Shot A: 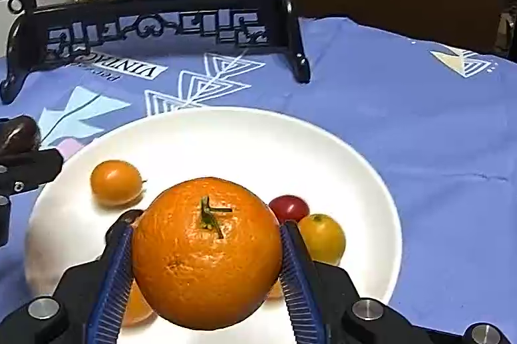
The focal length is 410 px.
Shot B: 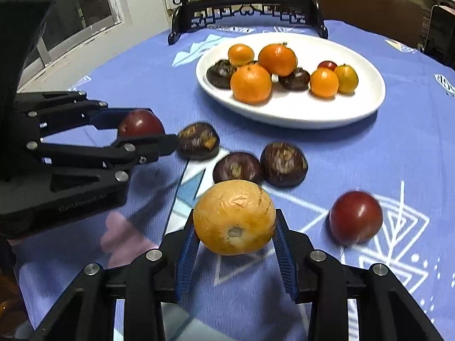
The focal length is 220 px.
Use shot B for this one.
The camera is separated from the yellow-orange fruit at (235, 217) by 9.5 cm.
